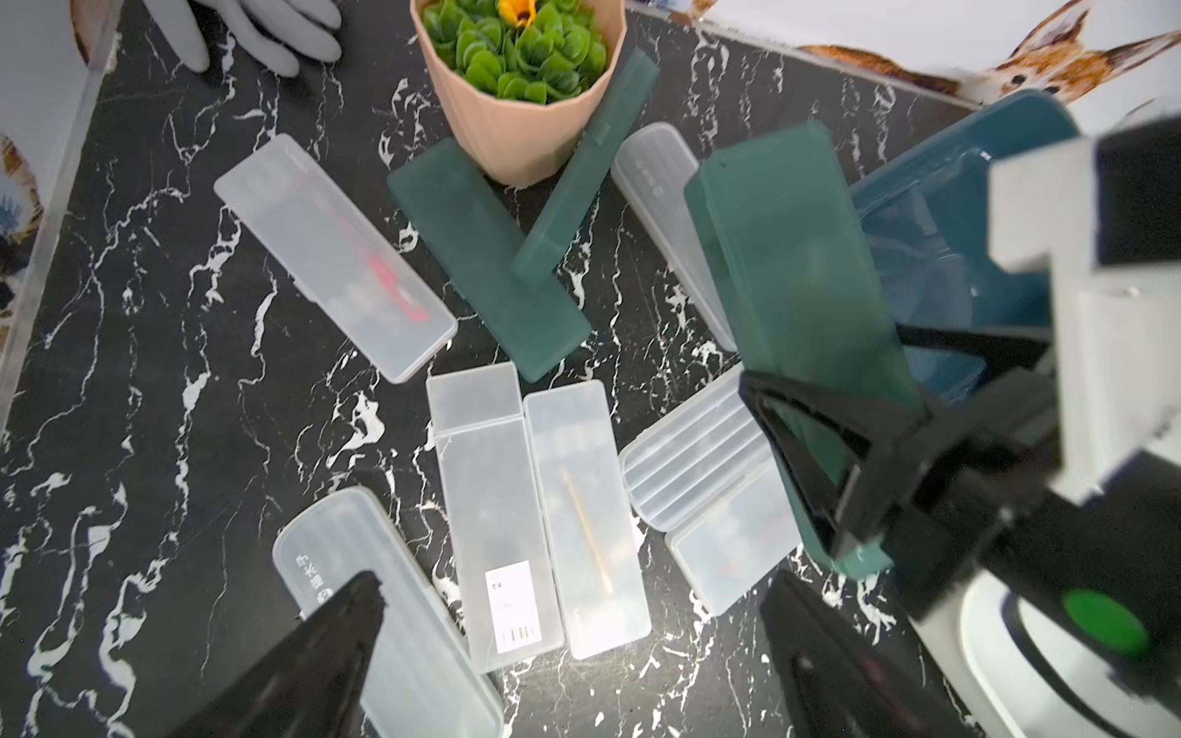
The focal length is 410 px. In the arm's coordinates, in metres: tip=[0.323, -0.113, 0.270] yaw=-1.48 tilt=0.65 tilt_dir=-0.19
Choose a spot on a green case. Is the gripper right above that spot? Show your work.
Green case: pixel (440, 190)
Going straight down, the gripper lands at: (514, 476)
Gap right in the image ~ -0.064 m
Gap up in the image ~ 0.213 m
Image right, in the arm's axes = (cos(yaw), sin(yaw)) = (cos(-1.48), sin(-1.48)) = (0.091, -0.996)
Image up, in the arm's axes = (-sin(yaw), cos(yaw)) = (0.996, 0.091)
Move = gap right * image right + gap up * image up = -0.064 * (0.091, -0.996) + 0.213 * (0.996, 0.091) = (0.206, 0.083) m
New position = tip + move = (0.323, -0.113) + (0.206, 0.083) = (0.529, -0.030) m
Length of the move = sqrt(0.206**2 + 0.083**2) = 0.222 m
Lined up (within 0.02 m)? 0.222 >= 0.02, so no
